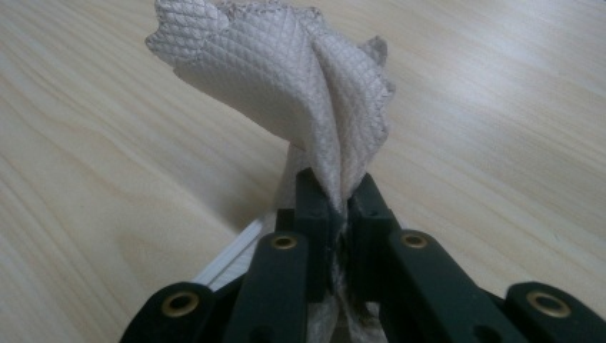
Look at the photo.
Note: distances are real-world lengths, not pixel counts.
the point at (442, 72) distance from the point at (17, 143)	9.8 inches
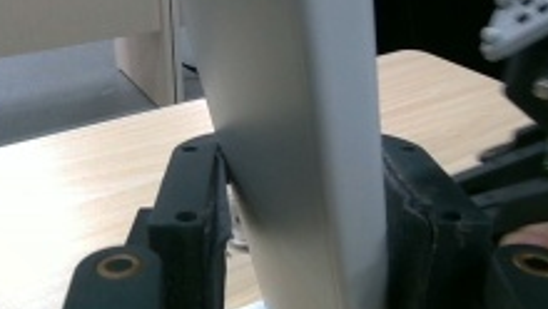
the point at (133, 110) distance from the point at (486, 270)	78.1 inches
